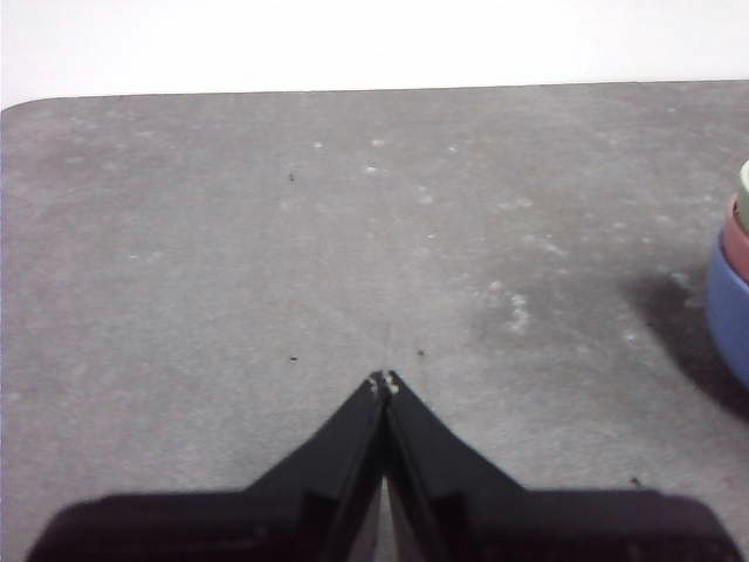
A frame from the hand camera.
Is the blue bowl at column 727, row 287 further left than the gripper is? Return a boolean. false
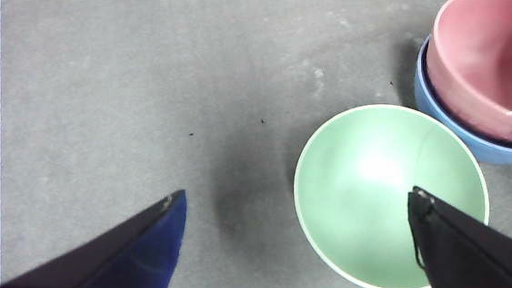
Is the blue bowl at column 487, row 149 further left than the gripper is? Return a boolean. false
